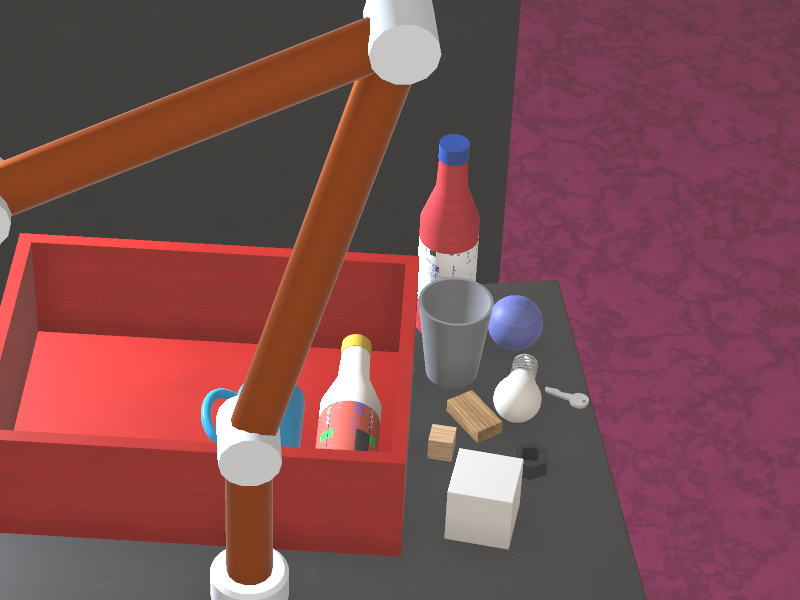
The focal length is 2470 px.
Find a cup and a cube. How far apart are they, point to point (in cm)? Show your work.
Cup: at (454, 329), depth ~ 242.6 cm
Cube: at (483, 498), depth ~ 228.3 cm
Offset in the image plane ~ 15.6 cm
Depth offset = 242.6 - 228.3 = 14.3 cm
Total distance = sqrt(offset in the image plane**2 + depth offset**2) = sqrt(15.6**2 + 14.3**2) = 21.2 cm
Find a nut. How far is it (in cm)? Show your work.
Position in the image: (533, 455)
Edges: (527, 443), (538, 476)
Size in the image = sqrt((538 - 527)**2 + (476 - 443)**2) = 35 px
Physical size ~ 3.6 cm
Distance = focal length * physical size / size in the image = 2470 * 3.6 / 35 = 254.1 cm
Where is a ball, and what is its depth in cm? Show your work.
Position in the image: (515, 323)
Edges: (510, 349), (522, 296)
Size in the image = sqrt((522 - 510)**2 + (349 - 296)**2) = 54 px
Physical size ~ 5.5 cm
Distance = focal length * physical size / size in the image = 2470 * 5.5 / 54 = 251.6 cm
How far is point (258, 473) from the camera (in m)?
2.124
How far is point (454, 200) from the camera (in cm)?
244.4
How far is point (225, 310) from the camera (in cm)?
250.1
